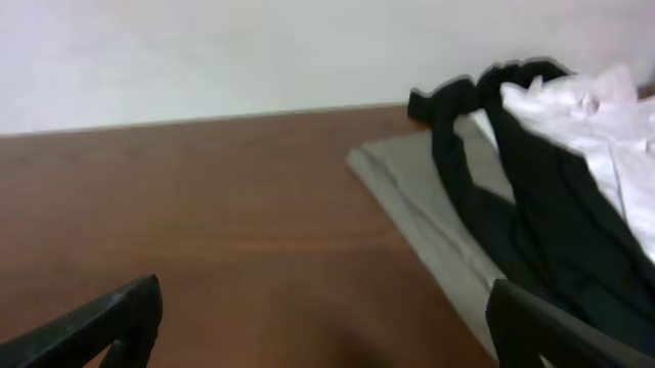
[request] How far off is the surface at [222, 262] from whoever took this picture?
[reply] Approx. 32.6 centimetres.
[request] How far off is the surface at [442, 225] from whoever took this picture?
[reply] Approx. 32.8 centimetres.
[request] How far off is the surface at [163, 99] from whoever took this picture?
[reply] Approx. 59.3 centimetres.
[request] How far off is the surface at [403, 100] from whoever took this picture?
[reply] Approx. 58.9 centimetres.
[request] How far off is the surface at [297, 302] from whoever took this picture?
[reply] Approx. 28.4 centimetres.
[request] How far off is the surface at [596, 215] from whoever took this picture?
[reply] Approx. 28.9 centimetres.
